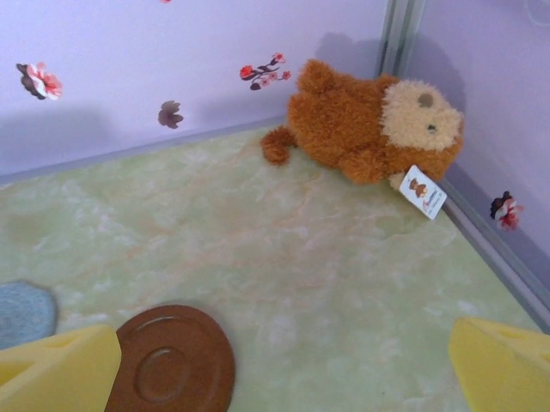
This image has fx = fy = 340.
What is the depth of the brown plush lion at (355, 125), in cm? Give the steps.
Real span ≈ 17.9 cm
Edge pixels: (288, 112), (461, 147)
Apparent span = √((461 − 288)² + (147 − 112)²) = 177 px
Distance from the camera = focal length × real span ÷ apparent span = 340 × 17.9 ÷ 177 = 34.4 cm
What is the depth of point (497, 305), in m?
0.281
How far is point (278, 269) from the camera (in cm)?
31.3
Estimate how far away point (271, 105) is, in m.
0.483
